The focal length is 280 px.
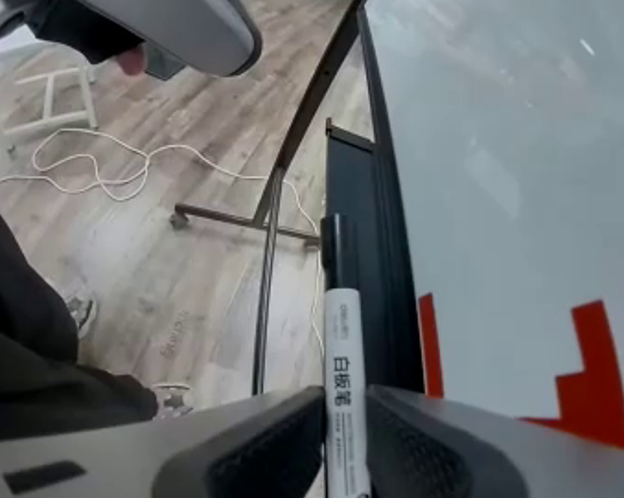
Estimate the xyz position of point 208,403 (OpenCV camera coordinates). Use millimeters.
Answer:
(-322, 468, 768)

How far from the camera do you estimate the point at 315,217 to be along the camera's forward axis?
1.22m

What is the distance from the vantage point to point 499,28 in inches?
4.11

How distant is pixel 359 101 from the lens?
1.76 m

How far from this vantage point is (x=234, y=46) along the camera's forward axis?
0.09 metres

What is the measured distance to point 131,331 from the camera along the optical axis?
768mm

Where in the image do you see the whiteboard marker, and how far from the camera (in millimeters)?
[346,372], 116 millimeters

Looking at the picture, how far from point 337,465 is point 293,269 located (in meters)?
0.98

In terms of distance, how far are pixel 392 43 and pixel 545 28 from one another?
7.28 inches

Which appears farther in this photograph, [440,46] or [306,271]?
[306,271]

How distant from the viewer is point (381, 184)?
186 millimetres

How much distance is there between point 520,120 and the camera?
93 mm

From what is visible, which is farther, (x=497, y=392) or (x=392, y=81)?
(x=392, y=81)

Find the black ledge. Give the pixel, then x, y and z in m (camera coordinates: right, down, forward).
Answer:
(365, 195), at (0.035, -0.036, 0.181)

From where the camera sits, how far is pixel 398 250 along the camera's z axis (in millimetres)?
159

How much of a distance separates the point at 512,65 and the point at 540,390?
14.0cm

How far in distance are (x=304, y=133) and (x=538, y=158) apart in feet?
1.95

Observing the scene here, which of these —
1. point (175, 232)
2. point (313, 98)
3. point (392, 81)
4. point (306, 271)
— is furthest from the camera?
point (306, 271)

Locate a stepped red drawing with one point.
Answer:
[613,372]

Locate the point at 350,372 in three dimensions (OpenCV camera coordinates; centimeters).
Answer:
(1.6, 5.5, 11.6)
